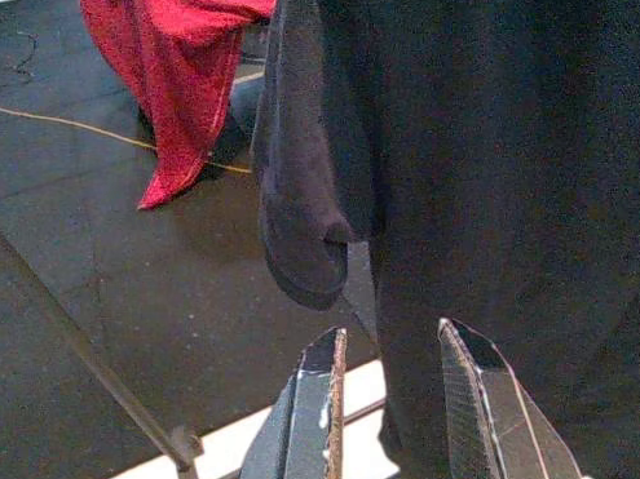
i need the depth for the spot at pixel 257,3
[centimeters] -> Around 108.5 centimeters.
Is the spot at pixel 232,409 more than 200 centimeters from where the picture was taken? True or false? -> False.
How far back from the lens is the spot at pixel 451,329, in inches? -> Around 3.9 inches.
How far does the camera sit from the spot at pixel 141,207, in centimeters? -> Around 127.0 centimeters.
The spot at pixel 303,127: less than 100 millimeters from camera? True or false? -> False.
